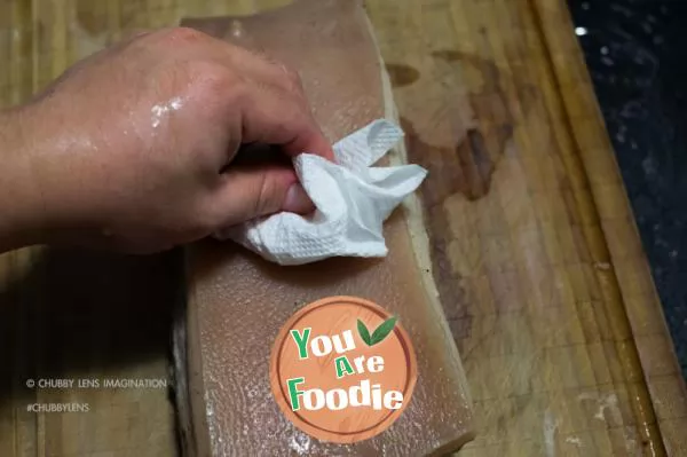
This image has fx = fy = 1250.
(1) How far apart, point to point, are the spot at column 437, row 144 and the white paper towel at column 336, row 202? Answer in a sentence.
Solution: The real-world distance between the spot at column 437, row 144 and the white paper towel at column 336, row 202 is approximately 6.3 inches.
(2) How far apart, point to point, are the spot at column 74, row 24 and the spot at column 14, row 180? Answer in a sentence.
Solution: The real-world distance between the spot at column 74, row 24 and the spot at column 14, row 180 is approximately 11.2 inches.
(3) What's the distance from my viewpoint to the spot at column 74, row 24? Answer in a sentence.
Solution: The camera sees the spot at column 74, row 24 at a depth of 35.2 inches.
